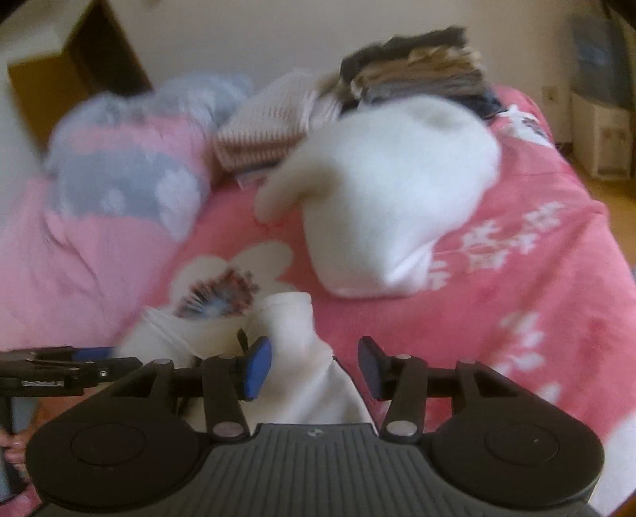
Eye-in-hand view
The spot at pixel <78, 283> further away than the pink bed at pixel <497, 318>? yes
Given 80 centimetres, is the spot at pixel <146, 80> nearer the camera than that? no
How far is the spot at pixel <534, 72> from me, looking through this camera? In centimetres, please. about 79.4 centimetres
Camera-to-spot at pixel <488, 275> range? In centimetres, please. about 20.8 centimetres
Work out which of the spot at pixel <258, 101> and the spot at pixel <168, 374> is closer to the camera. the spot at pixel <168, 374>
How far back from the lens is the spot at pixel <387, 372>? In centimetres, please. about 9.4 centimetres
Please compute the straight-line distance between the spot at pixel <488, 275> and the spot at pixel <78, 283>. In centimetres, please. about 55.6 centimetres
